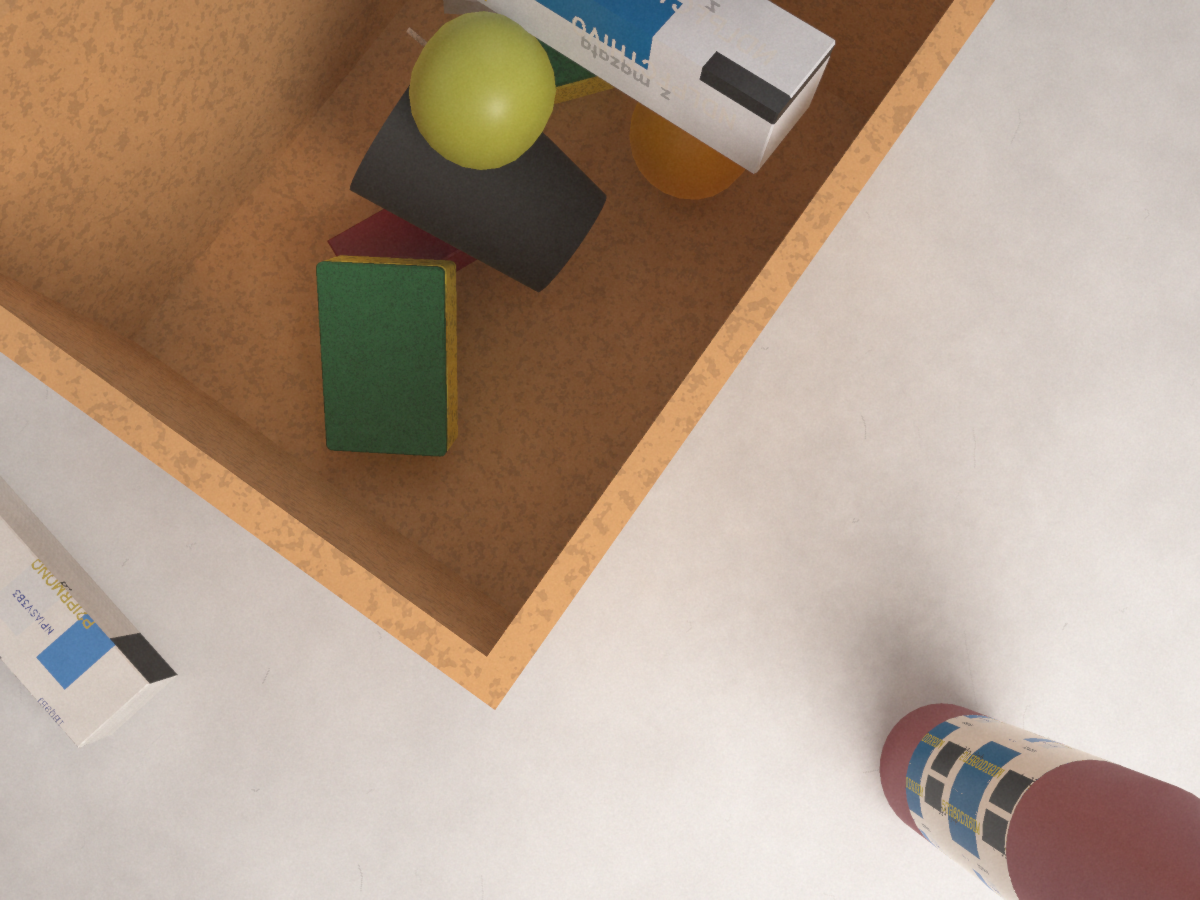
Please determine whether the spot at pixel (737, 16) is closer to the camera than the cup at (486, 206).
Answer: Yes
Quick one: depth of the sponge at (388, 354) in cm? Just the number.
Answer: 48.5
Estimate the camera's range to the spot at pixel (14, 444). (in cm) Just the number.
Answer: 52.8
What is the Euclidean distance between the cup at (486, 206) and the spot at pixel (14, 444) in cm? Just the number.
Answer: 31.4
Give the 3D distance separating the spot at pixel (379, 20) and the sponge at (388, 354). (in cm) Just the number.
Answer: 22.0
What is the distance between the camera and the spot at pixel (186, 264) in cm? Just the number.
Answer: 53.4
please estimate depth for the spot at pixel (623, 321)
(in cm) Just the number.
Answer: 55.0
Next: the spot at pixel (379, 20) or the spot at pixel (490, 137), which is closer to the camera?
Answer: spot at pixel (490, 137)
